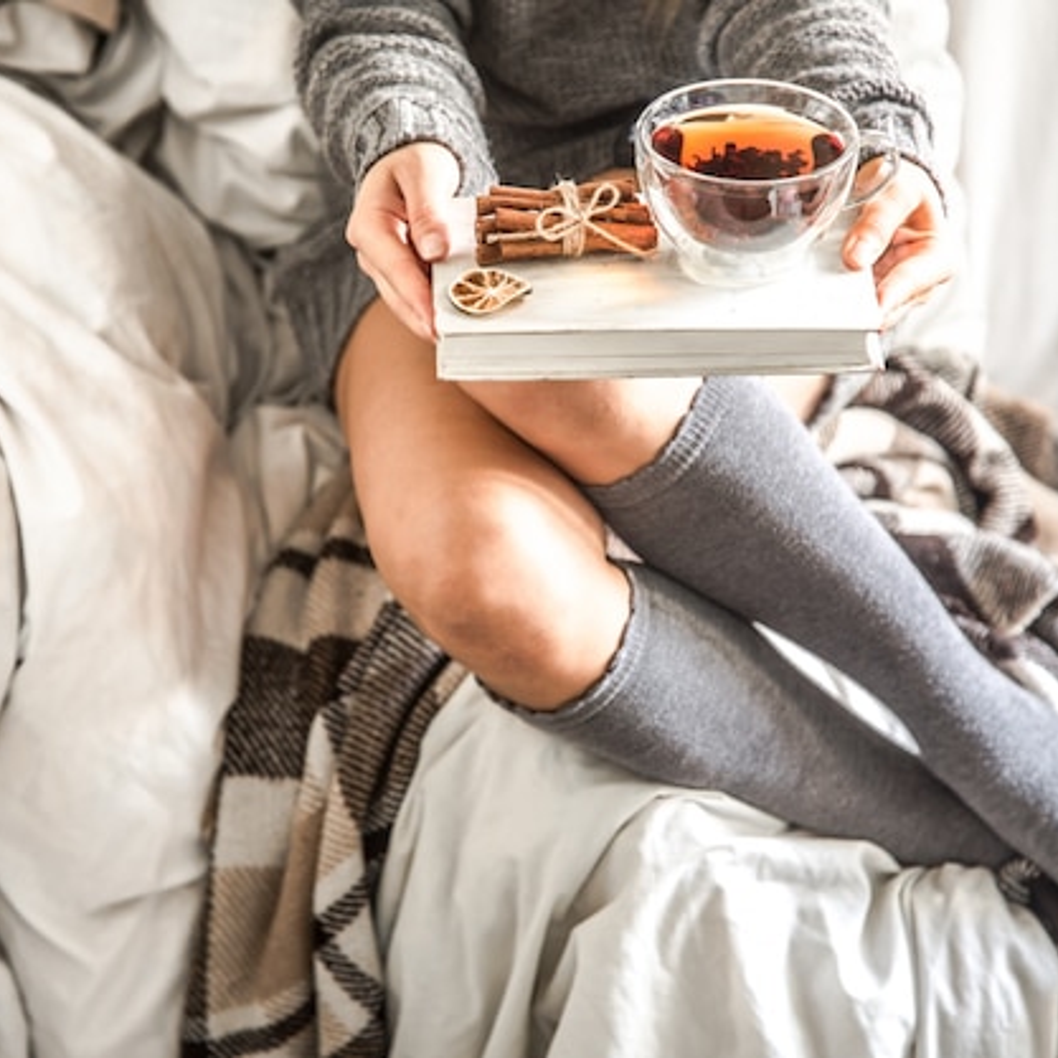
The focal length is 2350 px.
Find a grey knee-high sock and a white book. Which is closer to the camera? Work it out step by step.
Grey knee-high sock: pixel (929, 678), depth ≈ 138.8 cm
White book: pixel (660, 318), depth ≈ 119.5 cm
Compare the depths: 119.5 < 138.8
Answer: white book
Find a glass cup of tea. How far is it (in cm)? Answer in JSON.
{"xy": [749, 173], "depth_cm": 122.3}
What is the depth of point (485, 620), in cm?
131.1
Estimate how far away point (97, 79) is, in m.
1.692
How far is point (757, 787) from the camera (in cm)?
141.3
